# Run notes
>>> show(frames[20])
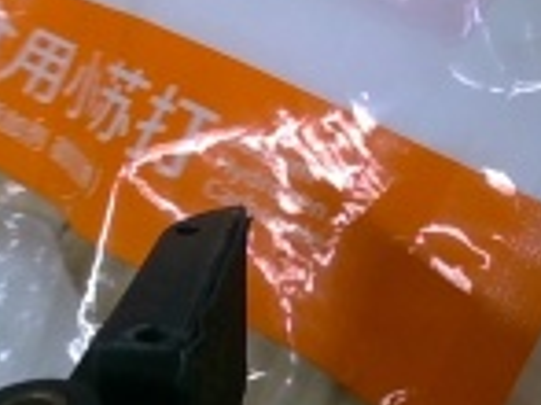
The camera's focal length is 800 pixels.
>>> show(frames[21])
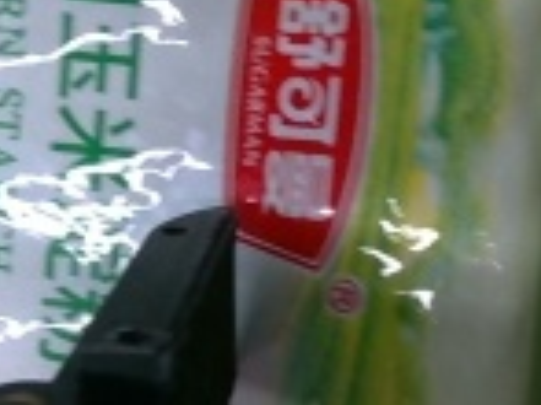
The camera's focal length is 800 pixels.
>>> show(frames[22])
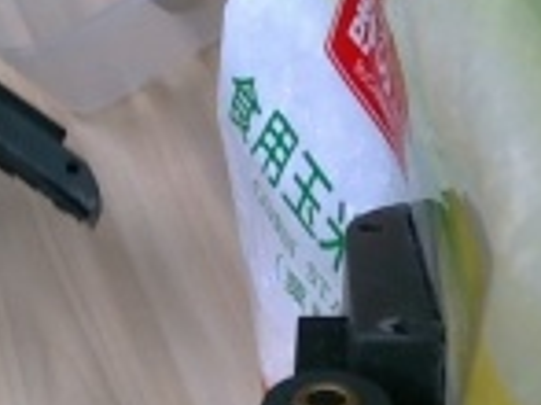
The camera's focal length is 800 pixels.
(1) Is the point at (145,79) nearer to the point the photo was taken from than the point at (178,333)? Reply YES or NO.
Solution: NO
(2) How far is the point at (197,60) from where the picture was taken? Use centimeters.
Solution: 31.8 cm
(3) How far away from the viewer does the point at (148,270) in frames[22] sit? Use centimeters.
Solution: 28.3 cm
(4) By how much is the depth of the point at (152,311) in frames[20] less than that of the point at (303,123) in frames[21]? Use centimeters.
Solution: 3.0 cm
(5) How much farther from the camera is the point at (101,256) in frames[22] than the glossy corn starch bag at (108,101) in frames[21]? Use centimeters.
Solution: 16.1 cm
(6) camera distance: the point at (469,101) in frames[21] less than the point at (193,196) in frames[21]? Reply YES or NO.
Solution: YES
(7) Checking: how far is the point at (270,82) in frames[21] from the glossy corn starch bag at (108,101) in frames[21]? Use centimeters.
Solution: 2.6 cm
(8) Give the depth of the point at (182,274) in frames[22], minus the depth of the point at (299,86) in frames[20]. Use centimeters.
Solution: 16.0 cm
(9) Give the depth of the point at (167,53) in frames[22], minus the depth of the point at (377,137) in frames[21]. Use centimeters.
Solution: 20.8 cm
